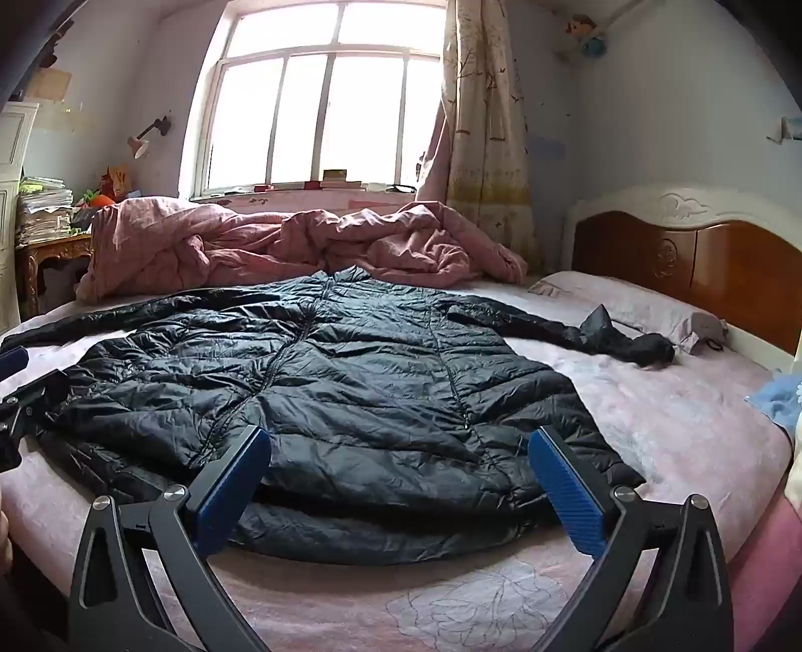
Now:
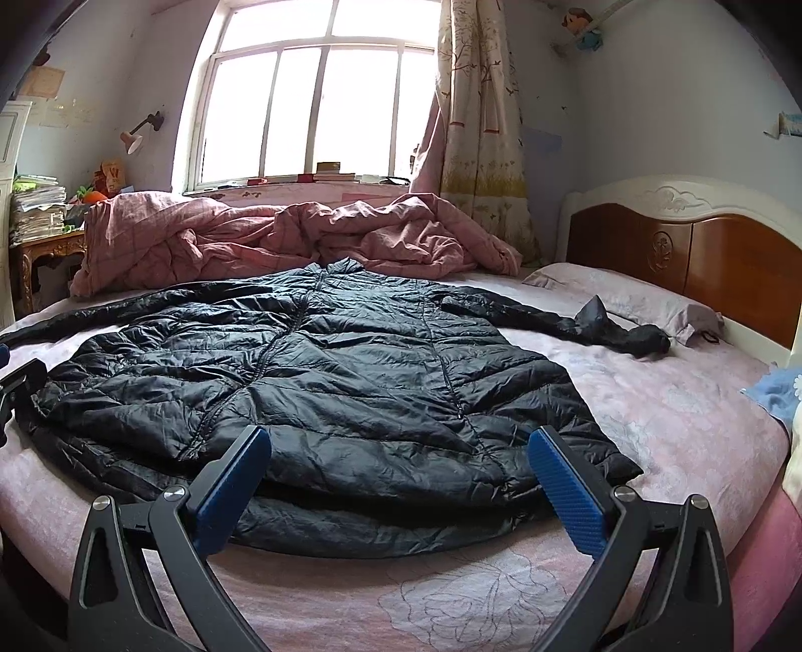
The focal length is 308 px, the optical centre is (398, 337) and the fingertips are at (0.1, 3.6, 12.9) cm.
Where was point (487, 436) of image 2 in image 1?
[493, 446]
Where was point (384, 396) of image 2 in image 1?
[392, 406]
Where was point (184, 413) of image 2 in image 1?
[194, 421]
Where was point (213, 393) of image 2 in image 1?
[223, 401]
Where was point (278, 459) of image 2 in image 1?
[288, 467]
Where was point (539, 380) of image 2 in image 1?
[544, 391]
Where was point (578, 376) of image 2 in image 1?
[583, 386]
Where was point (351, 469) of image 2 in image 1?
[360, 478]
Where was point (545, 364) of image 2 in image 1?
[550, 374]
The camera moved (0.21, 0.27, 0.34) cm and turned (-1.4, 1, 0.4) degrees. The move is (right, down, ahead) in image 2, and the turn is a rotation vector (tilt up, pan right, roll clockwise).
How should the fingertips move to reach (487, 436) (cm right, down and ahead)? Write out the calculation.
Match in image 1: (493, 446)
Lens distortion: small
Without the rotation = (493, 446) rotated by (1.4, -1, -0.4) degrees = (487, 436)
Shift in x = 487 − 487 = 0 px, too small to triangulate
Estimated depth ≈ 19.4 cm
Right of the camera ≈ 6.0 cm
Down from the camera ≈ 6.6 cm
From the fingertips = (right, down, depth) − fingertips = (6.0, 6.6, 19.4) − (0.1, 3.6, 12.9) = (5.9, 3.0, 6.5) cm
Between the fingers? no
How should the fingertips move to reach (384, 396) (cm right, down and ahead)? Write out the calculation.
Match in image 1: (392, 406)
Lens distortion: small
Without the rotation = (392, 406) rotated by (1.4, -1, -0.4) degrees = (387, 398)
Shift in x = 387 − 384 = 3 px, too small to triangulate
Estimated depth ≈ 21.6 cm
Right of the camera = (x − centre x) × depth ÷ focal length = (384 − 398) × 21.6 ÷ 308 = -1.0 cm
Down from the camera = (y − centre y) × depth ÷ focal length = (396 − 337) × 21.6 ÷ 308 = 4.1 cm
From the fingertips = (right, down, depth) − fingertips = (-1.0, 4.1, 21.6) − (0.1, 3.6, 12.9) = (-1.1, 0.5, 8.7) cm
Between the fingers? no
